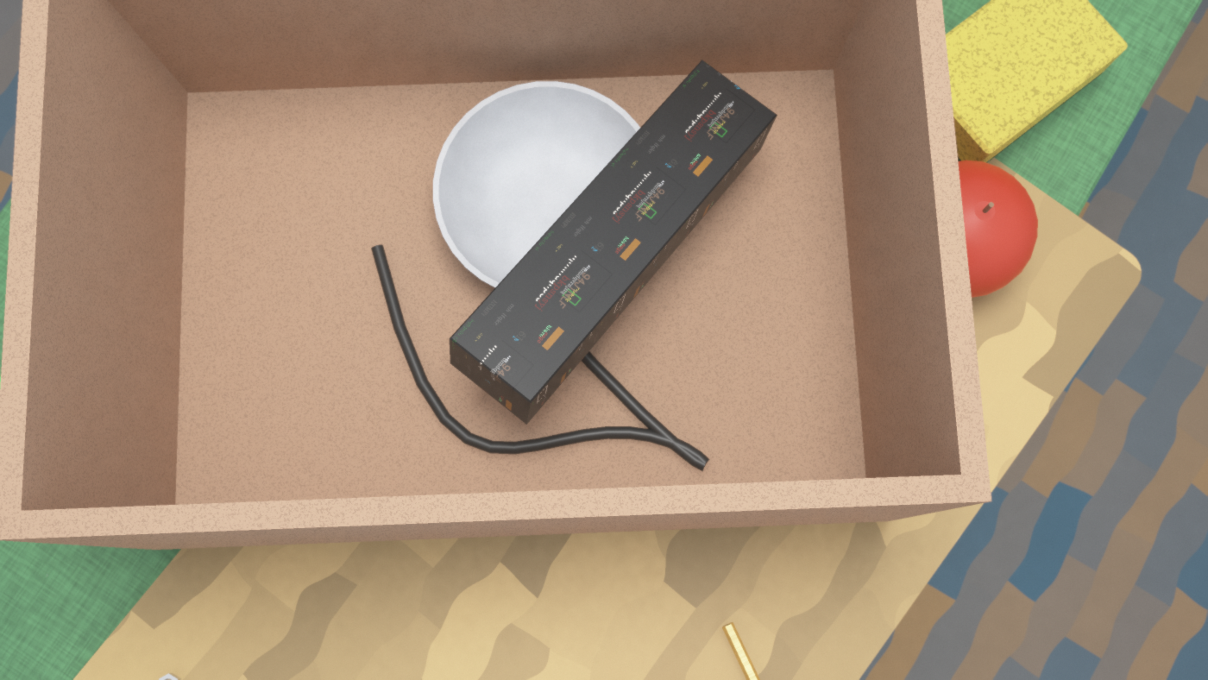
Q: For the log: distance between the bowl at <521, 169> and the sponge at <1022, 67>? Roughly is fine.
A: Somewhere around 270 mm.
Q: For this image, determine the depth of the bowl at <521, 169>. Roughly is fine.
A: About 655 mm.
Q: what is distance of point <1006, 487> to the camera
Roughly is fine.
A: Approximately 1370 mm.
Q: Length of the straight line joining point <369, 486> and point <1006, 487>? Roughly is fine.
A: Just about 947 mm.
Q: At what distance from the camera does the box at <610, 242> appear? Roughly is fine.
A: Around 567 mm.
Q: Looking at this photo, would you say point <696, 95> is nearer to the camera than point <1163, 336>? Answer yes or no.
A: yes
